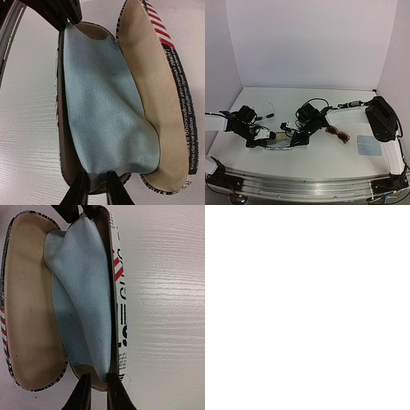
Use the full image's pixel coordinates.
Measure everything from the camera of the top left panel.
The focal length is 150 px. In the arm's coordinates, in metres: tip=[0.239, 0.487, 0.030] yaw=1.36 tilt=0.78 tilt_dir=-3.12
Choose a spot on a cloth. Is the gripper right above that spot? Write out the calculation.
Cloth: pixel (106, 119)
Spot straight below the gripper: (97, 177)
Gap right in the picture ≈ 0.008 m
Gap up in the picture ≈ 0.041 m
Picture right, in the arm's axes = (cos(yaw), sin(yaw)) = (cos(1.36), sin(1.36)) = (0.209, 0.978)
Picture up, in the arm's axes = (-sin(yaw), cos(yaw)) = (-0.978, 0.209)
Move = gap right * picture right + gap up * picture up = 0.008 * (0.209, 0.978) + 0.041 * (-0.978, 0.209) = (-0.038, 0.016) m
New position = tip + move = (0.239, 0.487) + (-0.038, 0.016) = (0.201, 0.503) m
Distance to move = sqrt((-0.038)^2 + 0.016^2) = 0.041 m
Lined up (within 0.02 m)? 0.041 >= 0.02, so no
